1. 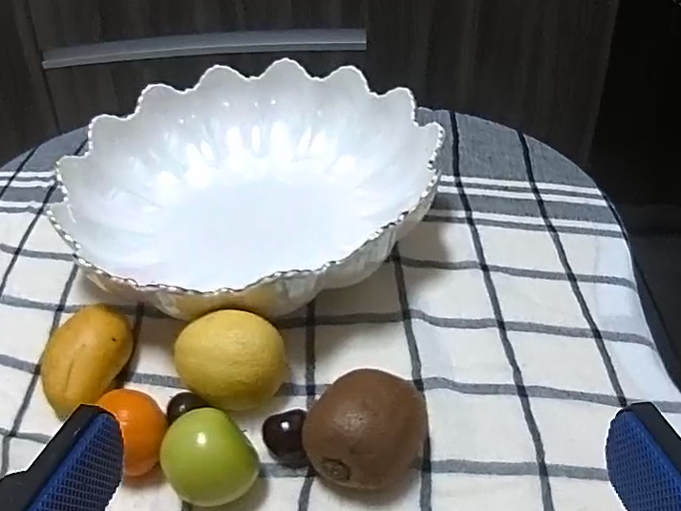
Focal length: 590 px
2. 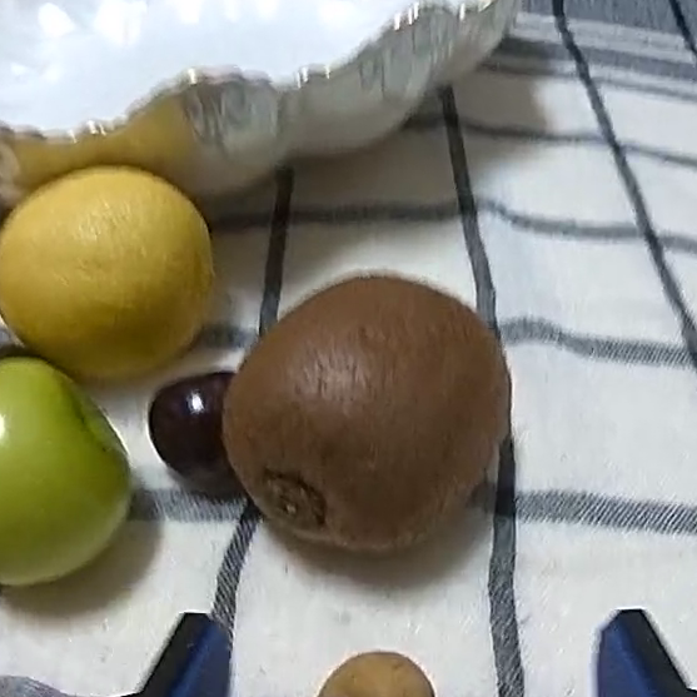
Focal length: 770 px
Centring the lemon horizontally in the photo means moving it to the right.
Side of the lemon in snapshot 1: left.
